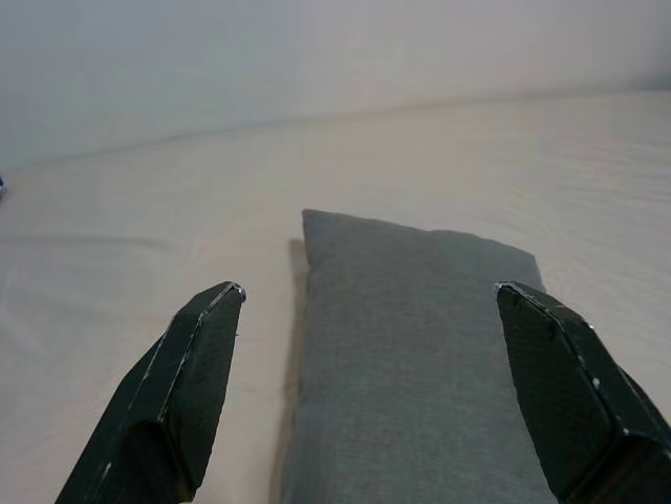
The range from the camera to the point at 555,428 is 8.0 centimeters.
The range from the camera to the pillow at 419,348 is 35.2 centimeters.
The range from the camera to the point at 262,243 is 58.3 centimeters.
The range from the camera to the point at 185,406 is 7.4 centimeters.
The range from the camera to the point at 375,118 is 84.9 centimeters.
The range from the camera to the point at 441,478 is 28.3 centimeters.
